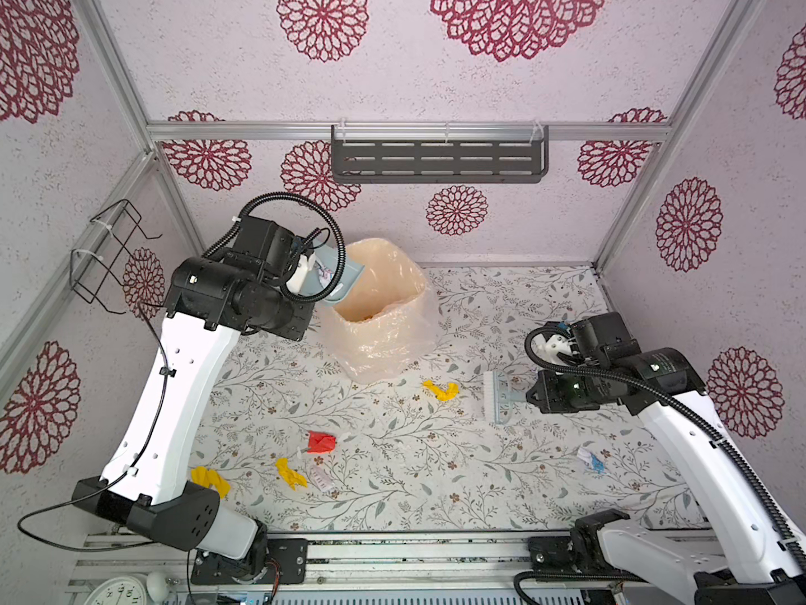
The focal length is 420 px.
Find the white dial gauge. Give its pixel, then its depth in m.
(124, 589), 0.694 m
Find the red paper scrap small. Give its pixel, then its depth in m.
(317, 442), 0.891 m
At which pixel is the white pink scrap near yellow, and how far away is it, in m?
(321, 476), 0.852 m
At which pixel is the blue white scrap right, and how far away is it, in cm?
(587, 456), 87.3 cm
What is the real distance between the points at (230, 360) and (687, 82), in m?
1.196
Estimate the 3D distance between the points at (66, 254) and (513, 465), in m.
0.938
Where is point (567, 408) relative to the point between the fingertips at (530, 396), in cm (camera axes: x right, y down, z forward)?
2.2, -0.3, -10.2
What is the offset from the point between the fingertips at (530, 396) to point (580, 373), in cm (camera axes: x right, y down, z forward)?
2.8, -6.2, -13.1
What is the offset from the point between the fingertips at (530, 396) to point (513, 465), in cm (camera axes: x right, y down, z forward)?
0.8, 17.4, 12.7
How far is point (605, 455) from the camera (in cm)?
89.0
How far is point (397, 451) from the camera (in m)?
0.891
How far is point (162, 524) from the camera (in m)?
0.389
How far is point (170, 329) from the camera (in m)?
0.420
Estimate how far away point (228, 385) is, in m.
0.988
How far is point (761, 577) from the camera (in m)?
0.387
